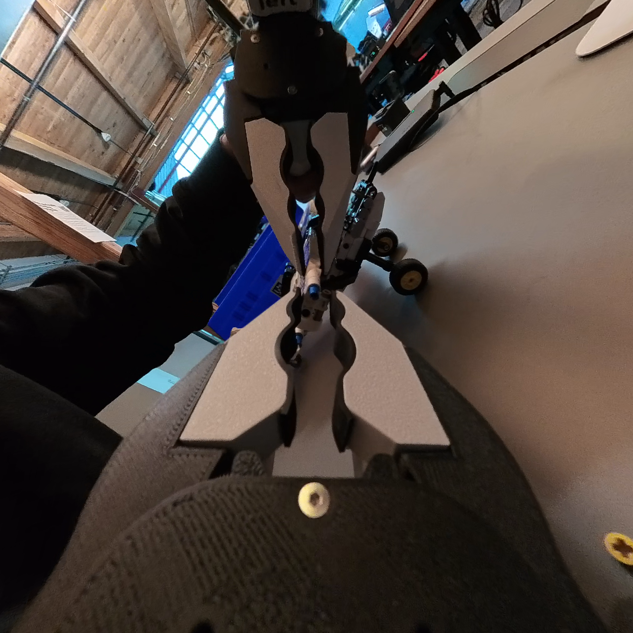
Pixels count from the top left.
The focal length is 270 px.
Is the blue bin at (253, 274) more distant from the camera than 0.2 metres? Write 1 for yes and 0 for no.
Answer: 1
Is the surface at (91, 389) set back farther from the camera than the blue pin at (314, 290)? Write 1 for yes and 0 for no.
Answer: 1
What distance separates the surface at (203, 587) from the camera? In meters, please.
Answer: 0.040 metres
